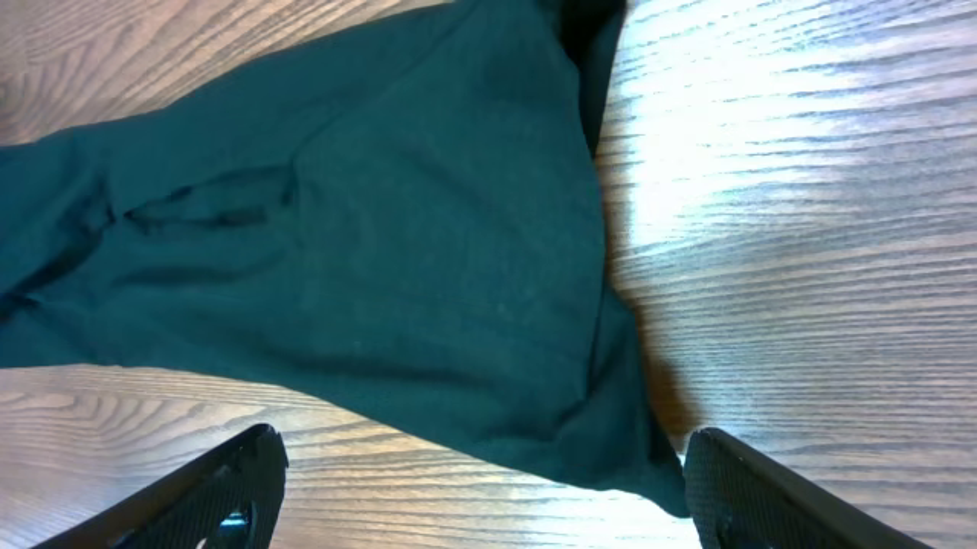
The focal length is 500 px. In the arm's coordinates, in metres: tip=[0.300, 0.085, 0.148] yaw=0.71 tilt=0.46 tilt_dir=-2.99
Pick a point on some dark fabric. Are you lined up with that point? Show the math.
Dark fabric: pixel (316, 234)
Going straight down, the gripper lands at: (613, 290)
Error right in the picture: about -0.177 m
Error up in the picture: about 0.019 m
Picture right, in the arm's axes = (cos(yaw), sin(yaw)) = (cos(0.71), sin(0.71)) = (0.758, 0.652)
Picture up, in the arm's axes = (-sin(yaw), cos(yaw)) = (-0.652, 0.758)
Move = error right * picture right + error up * picture up = -0.177 * (0.758, 0.652) + 0.019 * (-0.652, 0.758) = (-0.147, -0.101) m
New position = tip + move = (0.300, 0.085) + (-0.147, -0.101) = (0.153, -0.016) m
Distance to move = sqrt((-0.147)^2 + (-0.101)^2) = 0.178 m
Lined up (within 0.02 m)? 0.178 >= 0.02, so no
